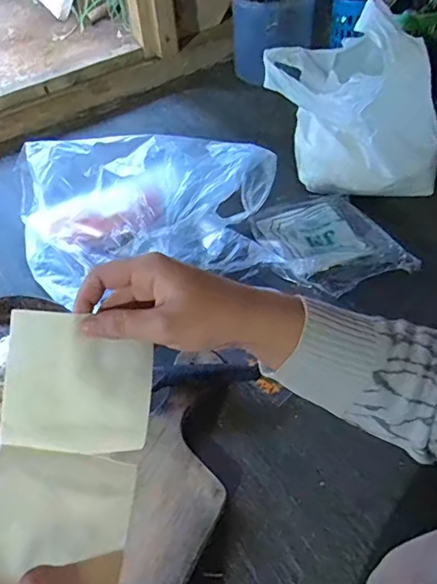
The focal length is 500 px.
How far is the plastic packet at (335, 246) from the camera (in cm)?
58.6
